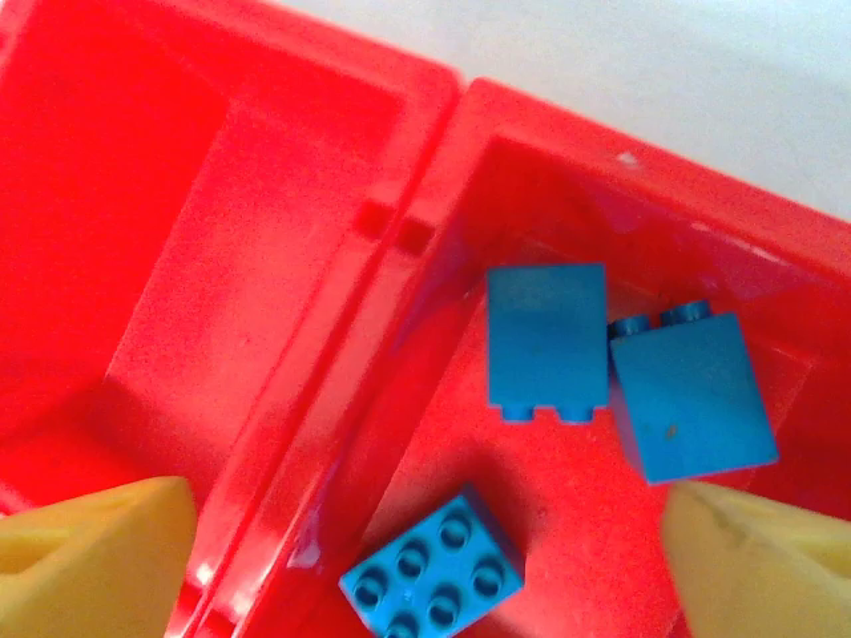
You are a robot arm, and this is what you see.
which way sideways does the small blue brick @ (686,402) need to go in the picture to line up with the gripper?
Left
Given that the blue lego @ (548,358) won't move, must the small blue brick @ (686,402) go left or right to reach it?
Left
Advancing 30 millimetres: do the gripper fingertips stop short of the blue lego @ (548,358)? Reply YES or NO.
YES
With a forward move of 90 millimetres, do the fingertips end up short of where they'd be level with the small blue brick @ (686,402)? Reply YES or NO.
NO
